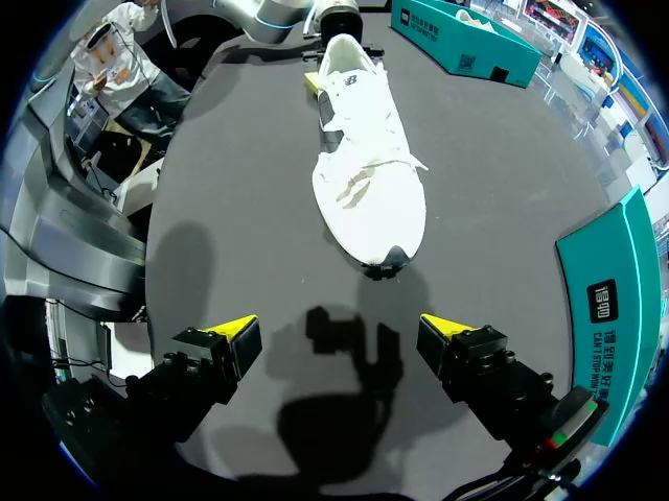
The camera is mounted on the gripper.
(1) Tell me if the point at 298,359 is farther away than the point at 448,205. Format: JSON
Solution: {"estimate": false}
(2) Is the point at 224,164 at less than 0.16 meters from the camera? Format: JSON
Solution: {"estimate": false}
(3) Give the depth of the point at 473,179 relative to the camera. Answer in metres. No need to be exact. Format: JSON
Solution: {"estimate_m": 0.25}
